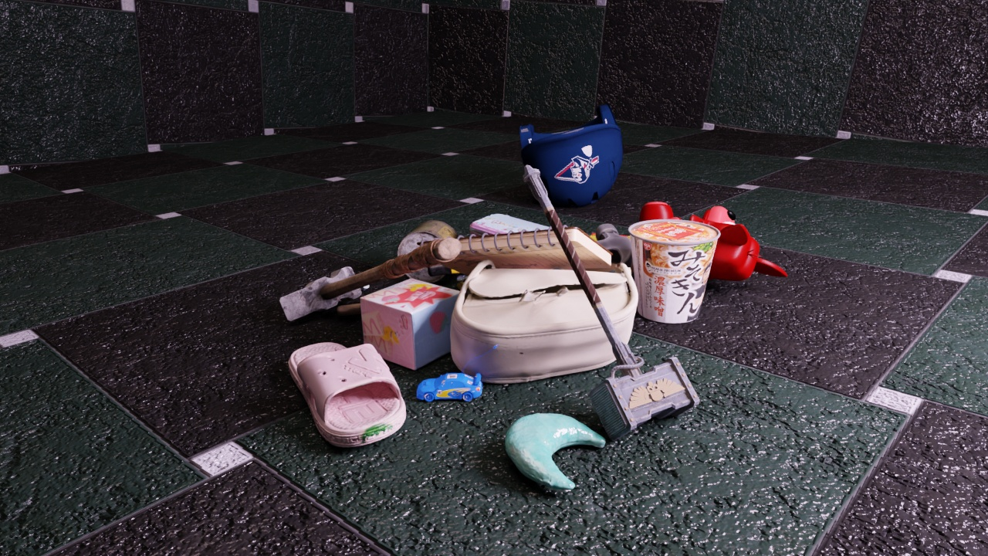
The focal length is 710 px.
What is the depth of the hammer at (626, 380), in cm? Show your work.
Edge pixels: (526, 165), (666, 417)
Actual size parallel to the image plane ≈ 31.2 cm
Size in the image = √((666 - 526)² + (417 - 165)²) = 288 px
Depth = focal length × actual size / size in the image = 710 × 31.2 / 288 = 76.9 cm
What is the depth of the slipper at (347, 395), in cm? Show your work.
Edge pixels: (325, 342), (374, 443)
Actual size parallel to the image plane ≈ 12.4 cm
Size in the image = √((374 - 325)² + (443 - 342)²) = 112 px
Depth = focal length × actual size / size in the image = 710 × 12.4 / 112 = 78.6 cm
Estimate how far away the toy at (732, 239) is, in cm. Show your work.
Edge pixels: (641, 209), (786, 275)
Actual size parallel to the image plane ≈ 24.8 cm
Size in the image = √((786 - 641)² + (275 - 209)²) = 159 px
Depth = focal length × actual size / size in the image = 710 × 24.8 / 159 = 110.7 cm
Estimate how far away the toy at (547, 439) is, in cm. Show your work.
Edge pixels: (505, 437), (575, 485)
Actual size parallel to the image plane ≈ 8.0 cm
Size in the image = √((575 - 505)² + (485 - 437)²) = 85 px
Depth = focal length × actual size / size in the image = 710 × 8.0 / 85 = 66.8 cm
